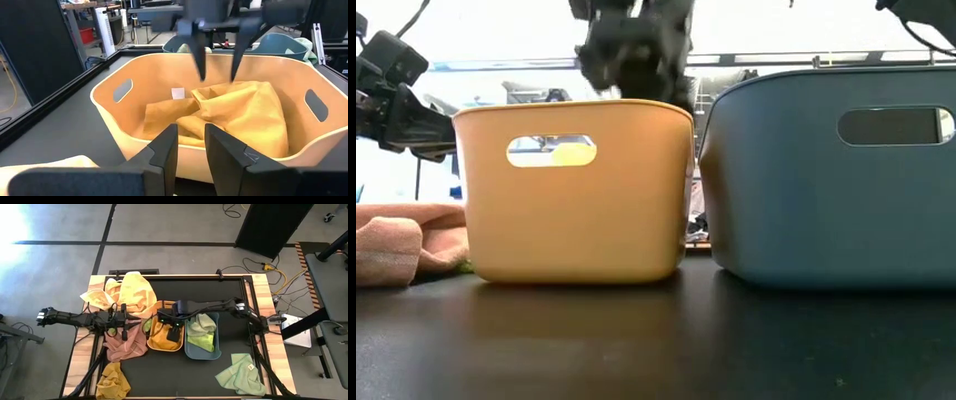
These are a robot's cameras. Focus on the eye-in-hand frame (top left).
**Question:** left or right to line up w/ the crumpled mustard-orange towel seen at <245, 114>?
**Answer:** Right

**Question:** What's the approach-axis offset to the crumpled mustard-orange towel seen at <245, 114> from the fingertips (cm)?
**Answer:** 10.5 cm

